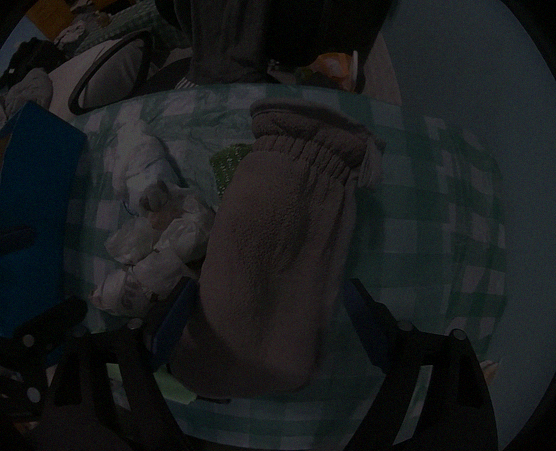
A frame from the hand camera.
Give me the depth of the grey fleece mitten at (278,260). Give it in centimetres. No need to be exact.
11 cm.
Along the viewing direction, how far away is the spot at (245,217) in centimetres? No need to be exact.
10 cm.
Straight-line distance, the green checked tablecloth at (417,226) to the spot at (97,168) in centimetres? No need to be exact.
33 cm.
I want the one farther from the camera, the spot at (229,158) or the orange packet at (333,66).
The orange packet at (333,66).
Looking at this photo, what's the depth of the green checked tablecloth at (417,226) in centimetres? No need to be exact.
16 cm.
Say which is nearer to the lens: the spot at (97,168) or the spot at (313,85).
The spot at (97,168).
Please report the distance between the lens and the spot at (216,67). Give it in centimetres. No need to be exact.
40 cm.
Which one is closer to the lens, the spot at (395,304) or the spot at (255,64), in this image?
The spot at (395,304).
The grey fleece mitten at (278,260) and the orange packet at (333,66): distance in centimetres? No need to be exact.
74 cm.
